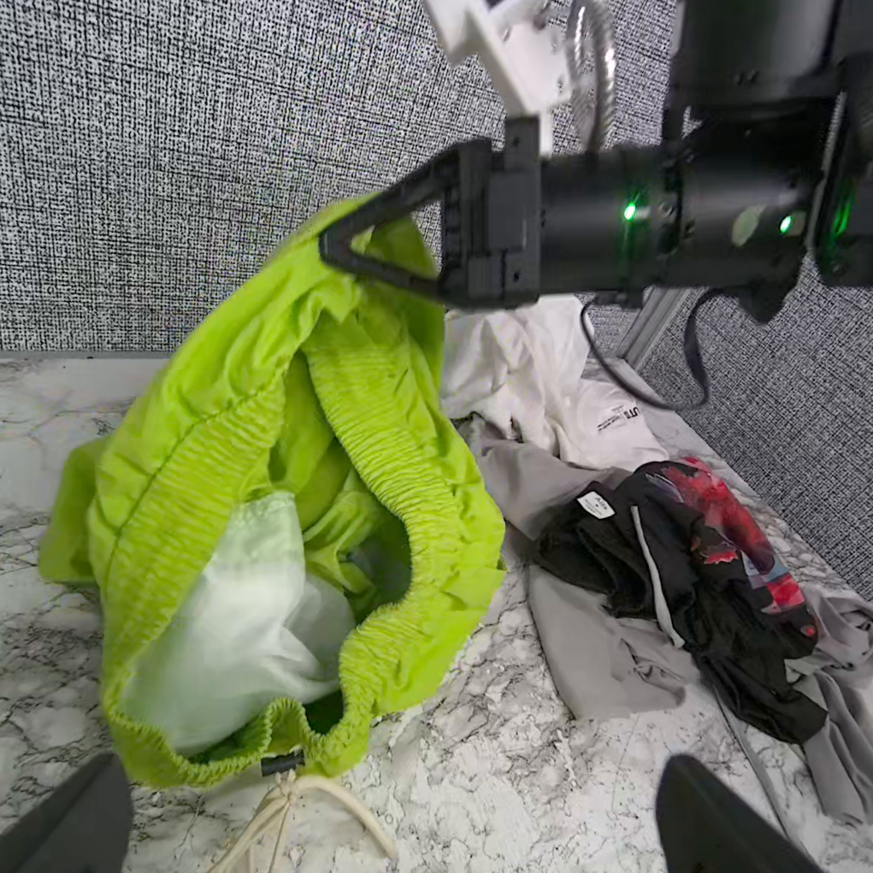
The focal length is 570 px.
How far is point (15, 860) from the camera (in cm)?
7.6
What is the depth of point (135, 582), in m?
0.258
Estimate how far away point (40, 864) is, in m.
0.078
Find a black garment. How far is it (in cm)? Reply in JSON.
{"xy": [741, 642], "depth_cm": 48.1}
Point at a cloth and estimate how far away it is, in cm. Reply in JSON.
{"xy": [337, 353], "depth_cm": 30.8}
